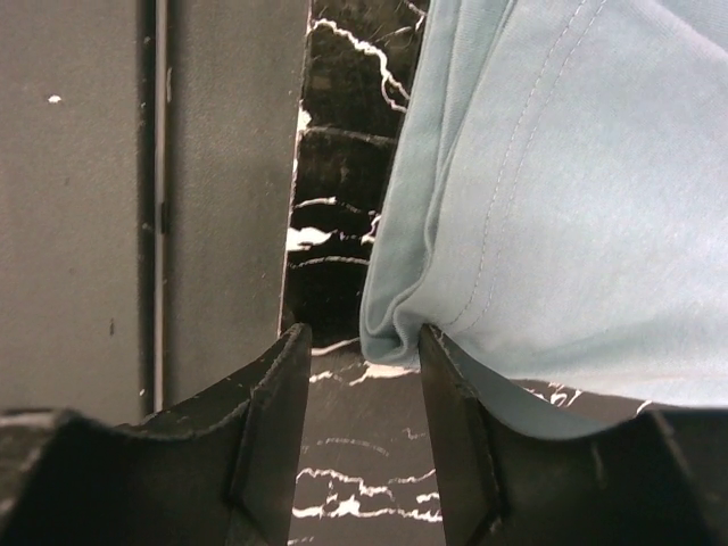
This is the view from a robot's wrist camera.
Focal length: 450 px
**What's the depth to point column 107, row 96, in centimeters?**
12.0 centimeters

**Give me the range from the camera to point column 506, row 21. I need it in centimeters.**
12.6 centimeters

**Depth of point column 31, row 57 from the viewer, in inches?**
4.5 inches

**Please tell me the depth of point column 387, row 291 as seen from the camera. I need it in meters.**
0.147 meters

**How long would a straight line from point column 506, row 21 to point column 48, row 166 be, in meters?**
0.135 meters

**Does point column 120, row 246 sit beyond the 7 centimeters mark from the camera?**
Yes

